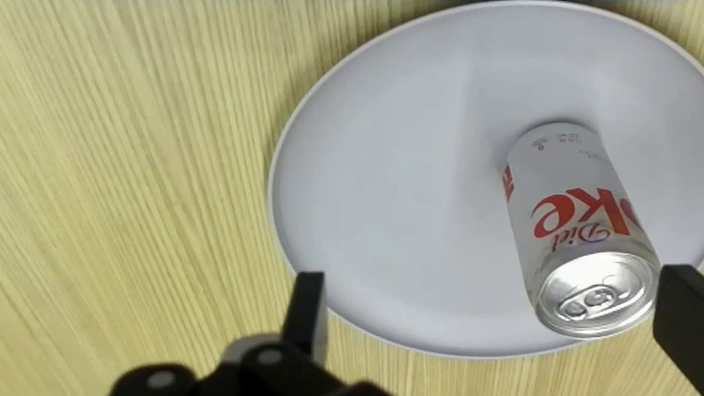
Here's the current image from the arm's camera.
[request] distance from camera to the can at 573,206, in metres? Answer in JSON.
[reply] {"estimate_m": 0.266}
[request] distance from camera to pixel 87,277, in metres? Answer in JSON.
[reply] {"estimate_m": 0.444}
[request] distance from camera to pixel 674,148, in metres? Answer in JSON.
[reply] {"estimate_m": 0.325}
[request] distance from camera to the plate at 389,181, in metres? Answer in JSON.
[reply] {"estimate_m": 0.361}
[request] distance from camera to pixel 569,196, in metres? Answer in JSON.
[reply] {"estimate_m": 0.271}
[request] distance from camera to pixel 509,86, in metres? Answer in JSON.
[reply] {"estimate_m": 0.315}
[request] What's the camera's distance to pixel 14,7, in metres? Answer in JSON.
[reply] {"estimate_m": 0.317}
